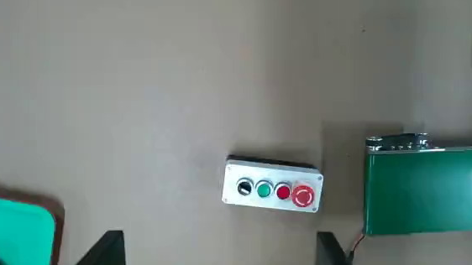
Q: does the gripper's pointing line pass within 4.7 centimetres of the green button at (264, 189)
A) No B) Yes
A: A)
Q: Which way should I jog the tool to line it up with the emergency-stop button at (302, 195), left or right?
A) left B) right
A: B)
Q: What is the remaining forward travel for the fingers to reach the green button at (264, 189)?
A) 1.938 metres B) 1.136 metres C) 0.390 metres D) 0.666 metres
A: C)
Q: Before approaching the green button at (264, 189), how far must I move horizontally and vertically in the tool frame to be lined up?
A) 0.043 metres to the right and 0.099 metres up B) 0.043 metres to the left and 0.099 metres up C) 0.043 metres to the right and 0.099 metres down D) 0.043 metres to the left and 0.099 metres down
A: C)
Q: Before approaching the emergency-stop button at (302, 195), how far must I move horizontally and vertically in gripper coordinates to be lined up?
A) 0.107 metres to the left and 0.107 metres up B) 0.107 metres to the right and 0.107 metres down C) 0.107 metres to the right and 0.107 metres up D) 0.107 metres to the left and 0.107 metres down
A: B)
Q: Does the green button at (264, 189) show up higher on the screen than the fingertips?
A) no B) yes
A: B)
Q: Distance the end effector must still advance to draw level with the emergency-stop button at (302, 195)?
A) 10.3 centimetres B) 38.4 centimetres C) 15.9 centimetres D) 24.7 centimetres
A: B)
